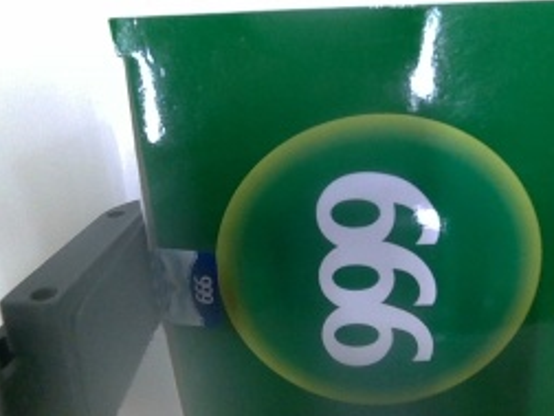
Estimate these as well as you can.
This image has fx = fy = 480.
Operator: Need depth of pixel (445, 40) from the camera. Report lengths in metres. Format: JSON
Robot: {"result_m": 0.063}
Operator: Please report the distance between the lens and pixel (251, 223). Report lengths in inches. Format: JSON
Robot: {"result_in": 3.1}
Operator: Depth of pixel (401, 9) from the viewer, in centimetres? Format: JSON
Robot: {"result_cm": 6.3}
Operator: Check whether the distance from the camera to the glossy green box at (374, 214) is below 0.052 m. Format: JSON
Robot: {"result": false}
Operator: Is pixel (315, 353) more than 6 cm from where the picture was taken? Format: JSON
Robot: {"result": true}
